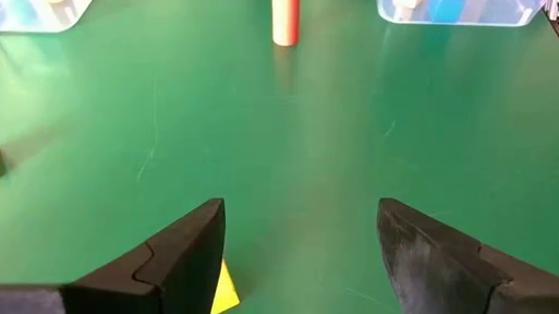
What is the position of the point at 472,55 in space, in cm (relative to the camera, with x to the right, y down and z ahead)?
(21.3, -11.3, 39.2)

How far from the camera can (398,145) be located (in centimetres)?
32.0

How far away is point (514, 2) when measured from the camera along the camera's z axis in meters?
0.40

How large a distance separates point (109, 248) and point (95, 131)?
0.13 meters

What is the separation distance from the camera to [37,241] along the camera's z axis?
0.27m

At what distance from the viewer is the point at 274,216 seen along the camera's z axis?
0.920 feet

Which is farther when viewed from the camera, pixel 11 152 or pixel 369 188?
pixel 11 152

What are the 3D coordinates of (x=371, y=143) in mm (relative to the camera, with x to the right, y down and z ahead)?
(83, -12, 322)

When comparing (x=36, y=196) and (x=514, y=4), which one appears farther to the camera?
(x=514, y=4)

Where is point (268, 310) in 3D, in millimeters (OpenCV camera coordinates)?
(-8, 103, 238)

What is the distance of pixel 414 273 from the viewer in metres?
0.09

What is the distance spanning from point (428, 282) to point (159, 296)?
0.188 ft

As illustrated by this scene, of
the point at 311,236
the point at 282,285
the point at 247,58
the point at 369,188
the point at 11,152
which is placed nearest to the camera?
the point at 282,285

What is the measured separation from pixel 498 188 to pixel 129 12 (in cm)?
46.8

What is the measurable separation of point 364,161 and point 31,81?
37.0 centimetres

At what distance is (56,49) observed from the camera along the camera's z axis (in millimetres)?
418

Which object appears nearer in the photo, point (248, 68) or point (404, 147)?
point (404, 147)

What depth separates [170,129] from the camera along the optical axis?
33.7 centimetres

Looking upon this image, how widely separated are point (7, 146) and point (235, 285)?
0.865 ft

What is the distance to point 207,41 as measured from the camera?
418mm

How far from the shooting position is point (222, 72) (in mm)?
385

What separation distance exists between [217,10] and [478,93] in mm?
325

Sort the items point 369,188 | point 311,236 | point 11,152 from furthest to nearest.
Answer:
point 11,152, point 369,188, point 311,236
